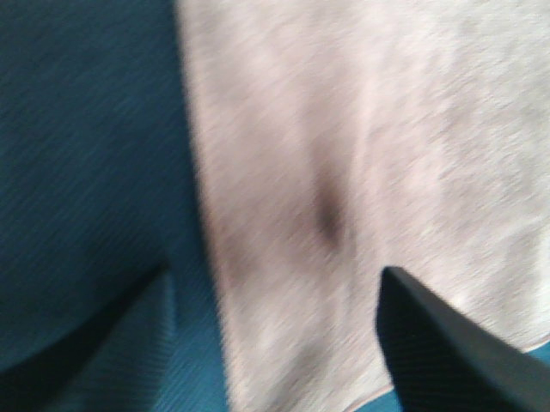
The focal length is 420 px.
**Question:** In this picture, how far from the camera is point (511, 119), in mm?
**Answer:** Estimated at 155 millimeters.

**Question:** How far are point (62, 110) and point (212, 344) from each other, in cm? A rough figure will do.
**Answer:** 7 centimeters

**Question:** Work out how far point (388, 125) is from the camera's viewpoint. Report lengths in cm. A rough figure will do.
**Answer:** 13 centimeters or so.

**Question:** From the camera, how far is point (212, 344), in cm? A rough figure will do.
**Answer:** Depth: 12 centimeters.

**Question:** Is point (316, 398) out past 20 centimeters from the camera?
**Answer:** no

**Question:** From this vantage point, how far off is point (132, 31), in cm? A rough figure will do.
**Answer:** Its depth is about 9 centimeters.

